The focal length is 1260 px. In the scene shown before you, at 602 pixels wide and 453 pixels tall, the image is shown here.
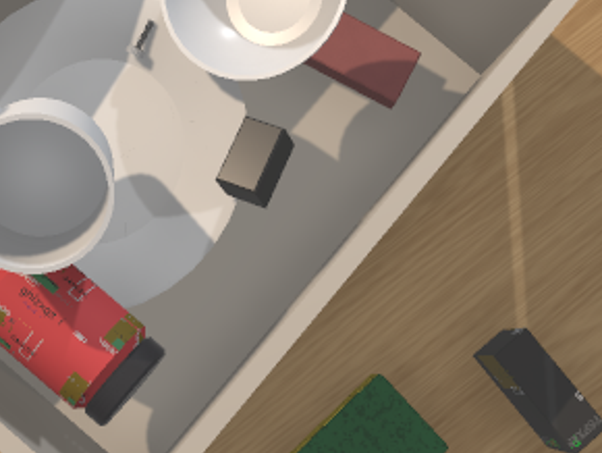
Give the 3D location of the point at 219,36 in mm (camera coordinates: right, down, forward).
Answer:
(-51, -117, 772)

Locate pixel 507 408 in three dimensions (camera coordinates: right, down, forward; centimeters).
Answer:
(14.7, 12.9, 90.4)

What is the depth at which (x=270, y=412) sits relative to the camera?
893mm

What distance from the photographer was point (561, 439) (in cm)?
83.6

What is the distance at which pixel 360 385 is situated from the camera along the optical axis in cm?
89.2

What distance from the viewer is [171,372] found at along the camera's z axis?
0.888 meters

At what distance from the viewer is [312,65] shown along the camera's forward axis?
907mm

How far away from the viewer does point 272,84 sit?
0.913 meters

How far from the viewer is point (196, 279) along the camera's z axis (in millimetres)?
896

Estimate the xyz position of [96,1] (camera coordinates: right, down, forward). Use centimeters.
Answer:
(-13.0, -14.3, 79.4)

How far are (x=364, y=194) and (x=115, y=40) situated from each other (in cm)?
22.1

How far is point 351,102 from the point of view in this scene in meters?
0.916

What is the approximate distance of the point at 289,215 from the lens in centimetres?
90.5
